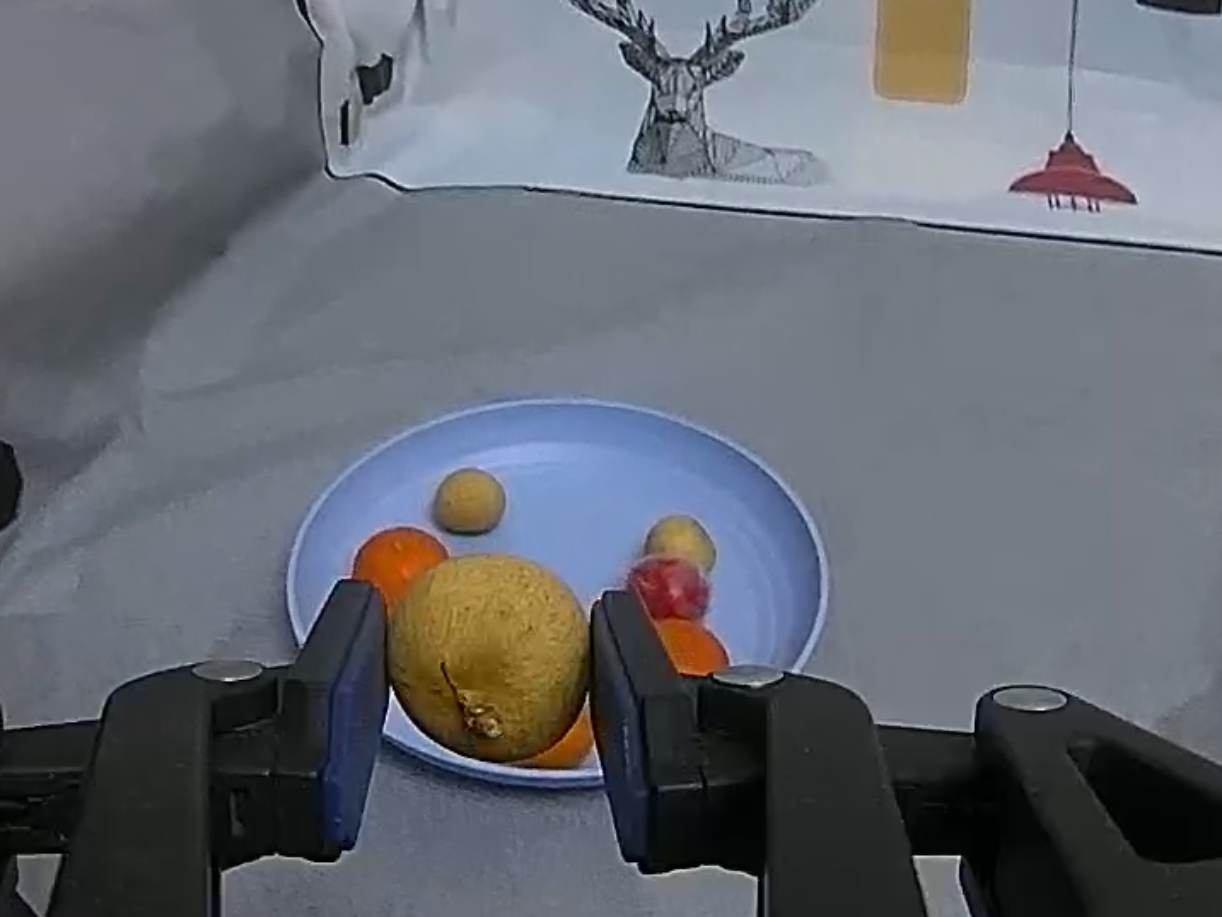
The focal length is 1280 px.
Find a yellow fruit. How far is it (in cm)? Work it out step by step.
Position in the image: (487, 651)
Edges: (488, 555), (488, 759)
Size in pixels = 759 - 555 = 204 px
True size ~ 2.1 cm
Depth = focal length * true size / size in pixels = 1280 * 2.1 / 204 = 13.2 cm
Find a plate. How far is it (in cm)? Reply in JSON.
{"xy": [777, 521], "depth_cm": 48.2}
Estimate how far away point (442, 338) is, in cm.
63.0
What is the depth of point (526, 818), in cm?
39.3
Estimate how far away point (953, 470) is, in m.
0.521
